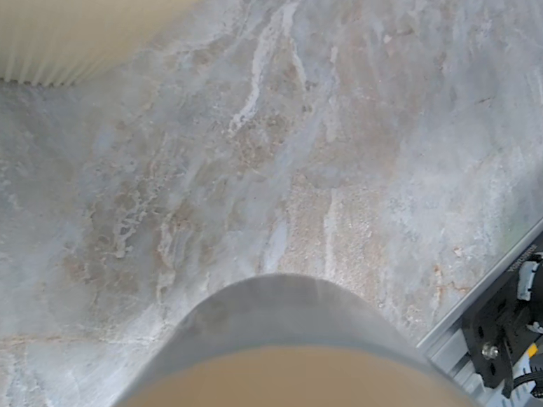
Is the distance from the camera to pixel (146, 348) smaller than the distance from the camera to pixel (382, 179)? Return JSON. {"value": true}
Is the distance from the camera to pixel (165, 108) smaller than the distance from the camera to pixel (2, 21)? Return JSON. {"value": false}
Is the distance from the camera to pixel (432, 108) smaller than the distance from the camera to pixel (46, 267)? Return JSON. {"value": false}
Give the depth of pixel (448, 15) relative to the camera. Give it in inches. No need to be exact. Return JSON. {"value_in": 15}
Give an estimate of the distance between pixel (46, 267) and pixel (382, 179). Give it in inches. No need to be exact. Return JSON. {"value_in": 9}
Please estimate how far pixel (432, 108) lies from pixel (448, 15). Give it in inches. No need to be exact. Return JSON. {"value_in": 3}
What's the as-the-crow-flies distance from pixel (2, 21) to pixel (165, 108)? Give it in inches. No need to be exact. Return JSON. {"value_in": 4}
